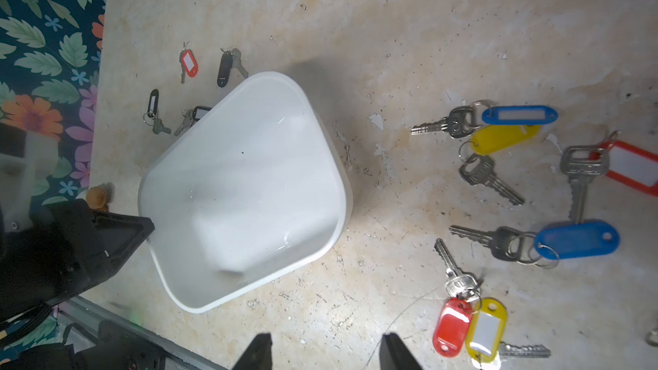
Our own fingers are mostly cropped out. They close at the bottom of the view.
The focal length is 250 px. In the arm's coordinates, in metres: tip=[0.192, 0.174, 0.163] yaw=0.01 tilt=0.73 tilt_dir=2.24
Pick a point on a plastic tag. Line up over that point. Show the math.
Plastic tag: pixel (586, 239)
Going straight down, the gripper lands at: (395, 281)
Offset right in the image ~ 0.131 m
Offset up in the image ~ 0.040 m
Image right, in the arm's axes = (cos(yaw), sin(yaw)) = (cos(0.01), sin(0.01)) = (1.000, 0.010)
Image up, in the arm's axes = (-sin(yaw), cos(yaw)) = (-0.010, 1.000)
Move = offset right * image right + offset up * image up = 0.131 * (1.000, 0.010) + 0.040 * (-0.010, 1.000) = (0.131, 0.041) m
Target = tip + move = (0.192, 0.174) + (0.131, 0.041) = (0.323, 0.215) m
Length of the move = sqrt(0.131**2 + 0.041**2) = 0.137 m
Lined up before moving (within 0.02 m)? 0.137 >= 0.02, so no
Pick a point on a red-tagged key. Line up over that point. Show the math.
Red-tagged key: pixel (457, 314)
Going straight down, the gripper lands at: (395, 281)
Offset right in the image ~ 0.050 m
Offset up in the image ~ -0.020 m
Image right, in the arm's axes = (cos(yaw), sin(yaw)) = (cos(0.01), sin(0.01)) = (1.000, 0.010)
Image up, in the arm's axes = (-sin(yaw), cos(yaw)) = (-0.010, 1.000)
Move = offset right * image right + offset up * image up = 0.050 * (1.000, 0.010) + (-0.020) * (-0.010, 1.000) = (0.050, -0.019) m
Target = tip + move = (0.192, 0.174) + (0.050, -0.019) = (0.242, 0.155) m
Length of the move = sqrt(0.050**2 + (-0.019)**2) = 0.053 m
Lined up before moving (within 0.02 m)? 0.053 >= 0.02, so no
